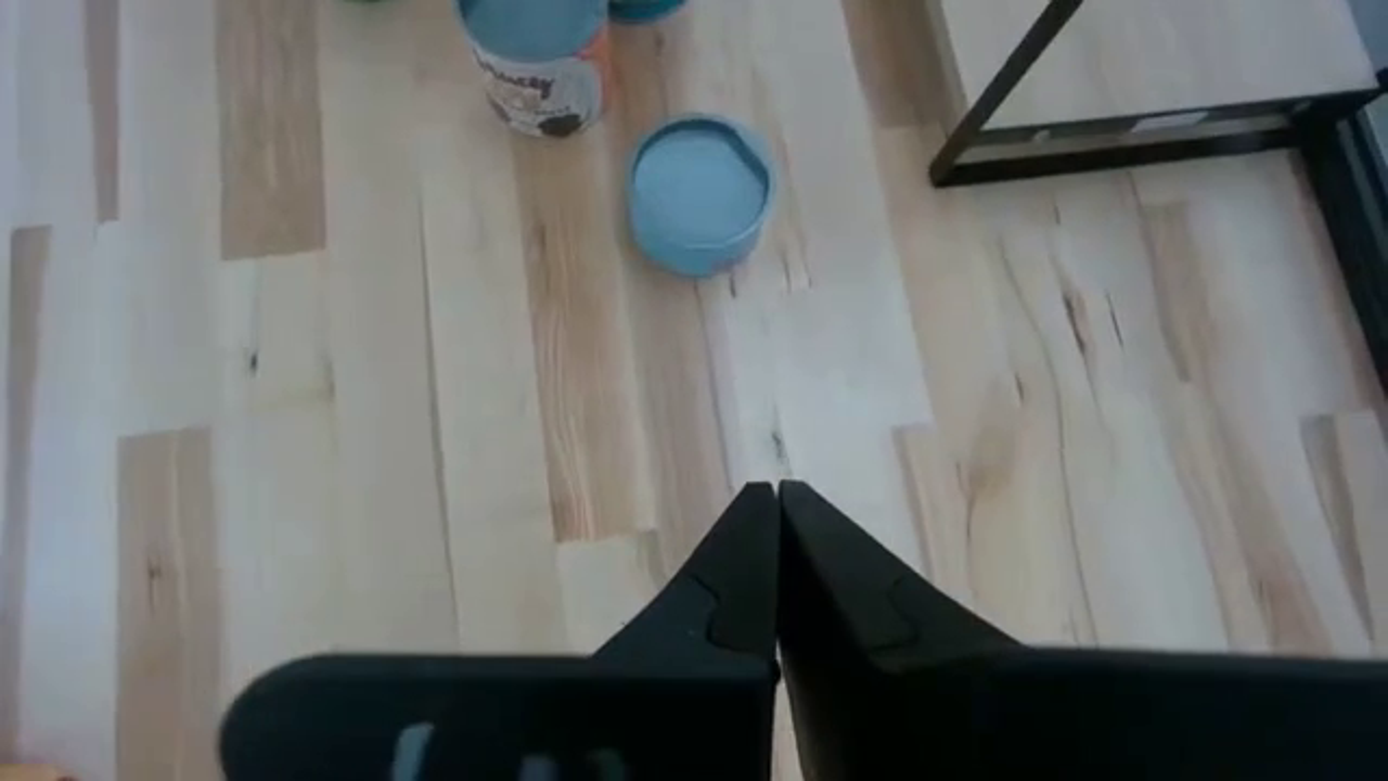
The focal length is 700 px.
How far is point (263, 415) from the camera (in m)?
0.317
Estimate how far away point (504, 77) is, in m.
0.306
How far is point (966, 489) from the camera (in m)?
0.324
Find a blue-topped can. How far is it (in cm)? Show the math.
Position in the image: (699, 196)
Opposite edges: (698, 116), (698, 276)
Apparent span = 276 - 116 = 160 px
Actual span ≈ 7.2 cm
Depth = focal length × actual span / apparent span = 700 × 7.2 / 160 = 31.5 cm
